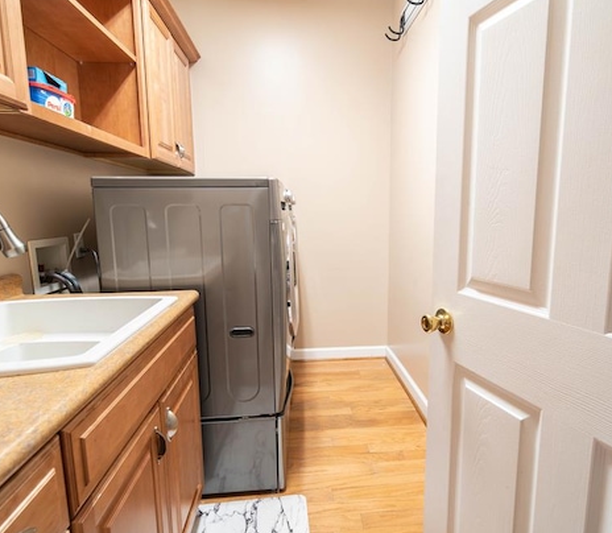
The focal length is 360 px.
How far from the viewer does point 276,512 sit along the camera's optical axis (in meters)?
1.48

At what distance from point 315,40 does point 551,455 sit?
2.75 meters

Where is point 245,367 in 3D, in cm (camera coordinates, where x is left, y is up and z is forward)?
(25, -42, 151)

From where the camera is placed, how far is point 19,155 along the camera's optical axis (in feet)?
4.50

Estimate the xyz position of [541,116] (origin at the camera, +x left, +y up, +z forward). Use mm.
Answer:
(-413, 261, 642)

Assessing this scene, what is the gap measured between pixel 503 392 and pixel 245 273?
973mm

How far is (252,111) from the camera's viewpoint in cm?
263

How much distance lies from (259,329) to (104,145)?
101cm

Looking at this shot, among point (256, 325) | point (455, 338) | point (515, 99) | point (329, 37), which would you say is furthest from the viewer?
point (329, 37)

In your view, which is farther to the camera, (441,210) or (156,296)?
(156,296)

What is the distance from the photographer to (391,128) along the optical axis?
2.72 metres

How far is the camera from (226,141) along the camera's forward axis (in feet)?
8.71

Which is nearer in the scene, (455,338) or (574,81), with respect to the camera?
(574,81)

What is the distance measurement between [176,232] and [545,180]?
1.19 meters

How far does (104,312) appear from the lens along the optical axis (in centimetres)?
119

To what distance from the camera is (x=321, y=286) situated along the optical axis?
285 cm

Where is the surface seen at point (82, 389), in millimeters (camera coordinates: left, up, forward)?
(375, -208, 612)

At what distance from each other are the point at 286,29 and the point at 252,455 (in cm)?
265

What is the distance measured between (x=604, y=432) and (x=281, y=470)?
133cm

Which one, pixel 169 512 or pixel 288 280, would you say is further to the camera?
pixel 288 280

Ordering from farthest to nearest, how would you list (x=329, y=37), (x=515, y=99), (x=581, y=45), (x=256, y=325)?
(x=329, y=37)
(x=256, y=325)
(x=515, y=99)
(x=581, y=45)

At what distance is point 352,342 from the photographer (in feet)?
9.62

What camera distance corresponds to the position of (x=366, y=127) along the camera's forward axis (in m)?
2.72
